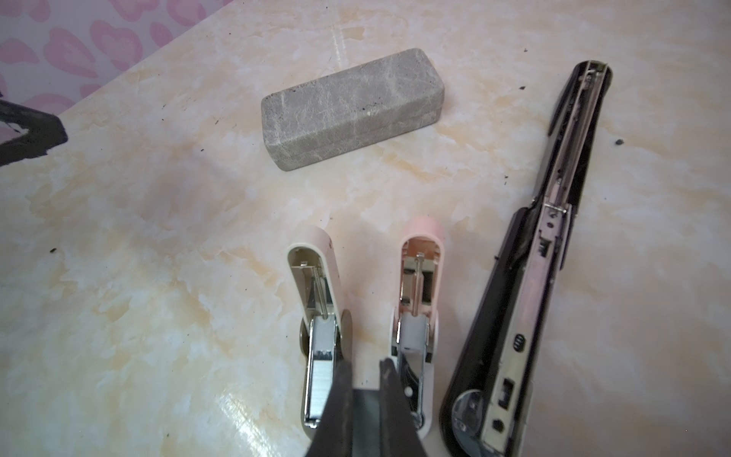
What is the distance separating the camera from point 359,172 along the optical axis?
0.230 m

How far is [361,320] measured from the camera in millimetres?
174

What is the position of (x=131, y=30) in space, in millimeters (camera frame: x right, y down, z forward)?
(-389, -311, 428)

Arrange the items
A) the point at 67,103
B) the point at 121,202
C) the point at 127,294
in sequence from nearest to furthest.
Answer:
the point at 127,294 → the point at 121,202 → the point at 67,103

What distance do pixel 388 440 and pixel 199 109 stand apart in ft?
1.214

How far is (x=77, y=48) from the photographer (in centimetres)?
39.6

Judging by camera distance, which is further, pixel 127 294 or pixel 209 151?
pixel 209 151

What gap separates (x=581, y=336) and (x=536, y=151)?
135mm

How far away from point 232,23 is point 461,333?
0.505 meters

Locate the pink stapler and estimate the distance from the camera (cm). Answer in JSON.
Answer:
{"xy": [419, 285], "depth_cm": 13.4}

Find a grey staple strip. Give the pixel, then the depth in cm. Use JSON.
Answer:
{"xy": [367, 411], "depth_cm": 8.1}

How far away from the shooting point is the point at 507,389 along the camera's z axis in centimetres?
12.2

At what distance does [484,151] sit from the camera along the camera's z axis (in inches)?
8.65

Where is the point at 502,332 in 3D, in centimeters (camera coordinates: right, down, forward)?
(7.5, 5.2, 13.7)

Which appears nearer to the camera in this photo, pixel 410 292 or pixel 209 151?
pixel 410 292

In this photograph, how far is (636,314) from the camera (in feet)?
0.498

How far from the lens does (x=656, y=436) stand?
12.8 centimetres

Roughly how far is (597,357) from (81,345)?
0.354 m

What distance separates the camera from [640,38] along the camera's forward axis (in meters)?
0.252
